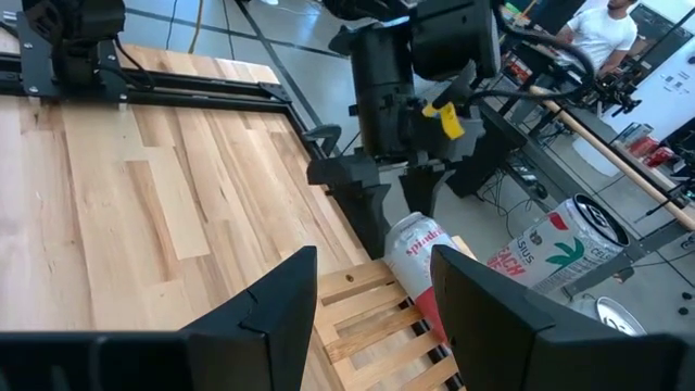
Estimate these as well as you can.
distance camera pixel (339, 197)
approx. 32.9 centimeters

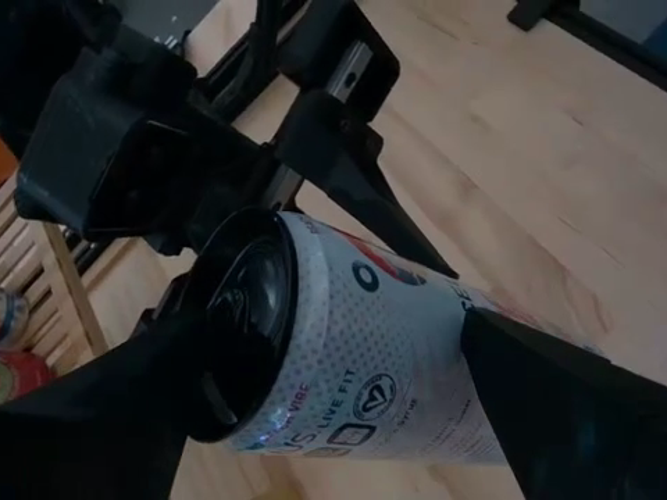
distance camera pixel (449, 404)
approx. 10.9 centimeters

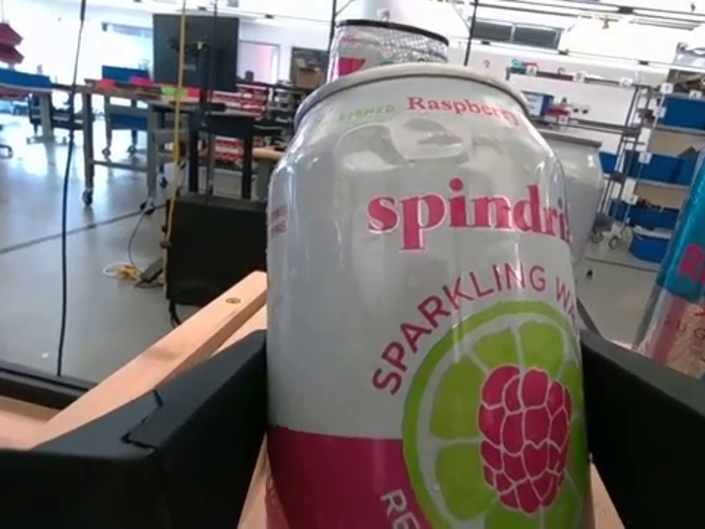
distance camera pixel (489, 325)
approx. 7.4 centimeters

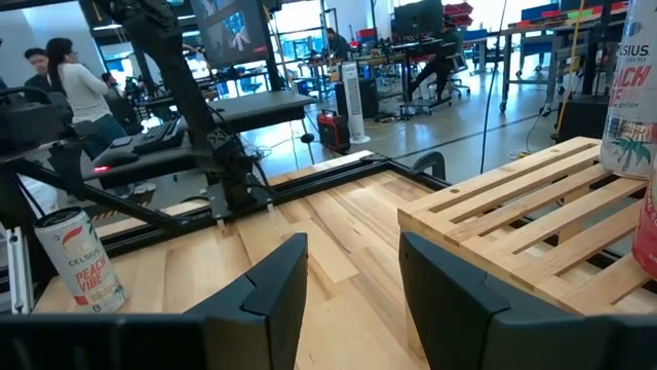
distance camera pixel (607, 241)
approx. 20.3 centimeters

